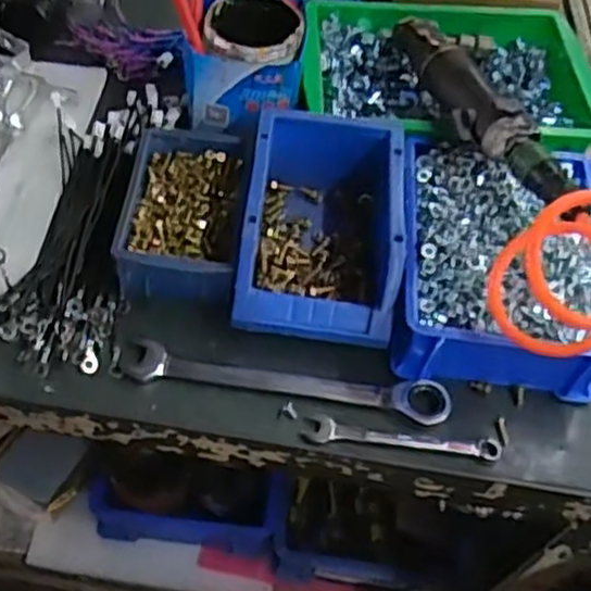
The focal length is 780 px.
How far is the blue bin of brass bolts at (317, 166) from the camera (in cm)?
60.0
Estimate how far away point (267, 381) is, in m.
0.544
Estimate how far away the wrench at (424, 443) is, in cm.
52.9
